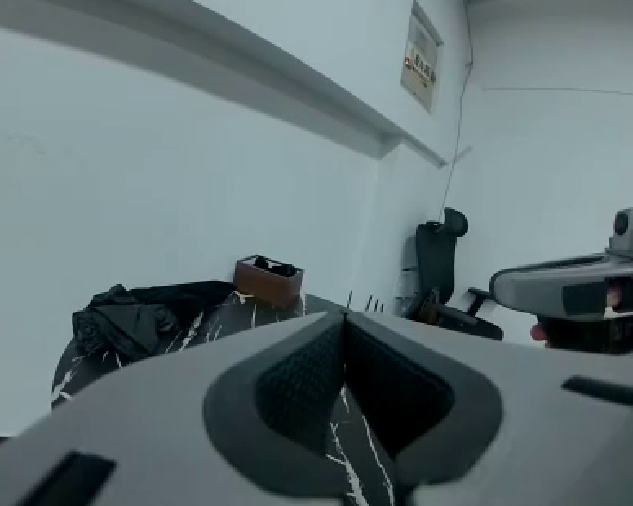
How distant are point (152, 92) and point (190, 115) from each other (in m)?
0.125

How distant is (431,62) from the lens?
1.141 meters

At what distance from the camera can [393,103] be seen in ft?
3.140

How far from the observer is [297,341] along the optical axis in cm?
8.7

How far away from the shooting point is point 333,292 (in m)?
1.321

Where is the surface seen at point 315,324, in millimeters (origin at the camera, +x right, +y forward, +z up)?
(-1, 106, -30)

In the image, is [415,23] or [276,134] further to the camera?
[415,23]

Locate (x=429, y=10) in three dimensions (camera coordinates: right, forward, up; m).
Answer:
(0.668, 0.910, 1.406)

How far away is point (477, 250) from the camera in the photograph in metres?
1.565

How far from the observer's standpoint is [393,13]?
0.756 m

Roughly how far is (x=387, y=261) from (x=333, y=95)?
999 mm

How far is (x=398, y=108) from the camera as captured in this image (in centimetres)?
99.4

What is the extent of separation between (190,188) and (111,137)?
26.1cm

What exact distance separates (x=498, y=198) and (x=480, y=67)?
1.078 m

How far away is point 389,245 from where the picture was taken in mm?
1429

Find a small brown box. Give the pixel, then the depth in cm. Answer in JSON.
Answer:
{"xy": [270, 276], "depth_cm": 79.0}

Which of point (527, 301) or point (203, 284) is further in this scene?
point (203, 284)

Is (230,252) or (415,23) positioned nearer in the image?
(230,252)

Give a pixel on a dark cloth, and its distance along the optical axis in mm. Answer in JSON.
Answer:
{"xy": [141, 317], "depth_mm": 459}
